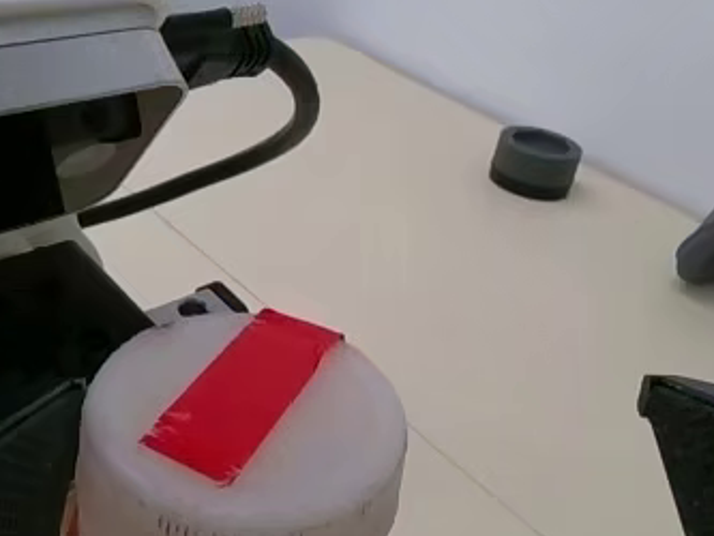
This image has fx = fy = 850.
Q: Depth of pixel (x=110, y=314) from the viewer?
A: The camera is 15.3 cm from pixel (x=110, y=314).
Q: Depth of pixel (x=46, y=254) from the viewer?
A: The camera is 15.8 cm from pixel (x=46, y=254).
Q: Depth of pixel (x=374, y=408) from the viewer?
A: The camera is 10.9 cm from pixel (x=374, y=408).
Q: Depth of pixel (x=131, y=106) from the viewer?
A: The camera is 12.2 cm from pixel (x=131, y=106).
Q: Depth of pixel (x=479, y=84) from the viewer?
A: The camera is 79.2 cm from pixel (x=479, y=84).
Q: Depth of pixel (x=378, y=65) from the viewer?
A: The camera is 85.0 cm from pixel (x=378, y=65).
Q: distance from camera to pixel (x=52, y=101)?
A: Its depth is about 10.8 cm.
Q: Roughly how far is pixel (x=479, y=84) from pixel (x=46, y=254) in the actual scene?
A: 67.6 cm or so.
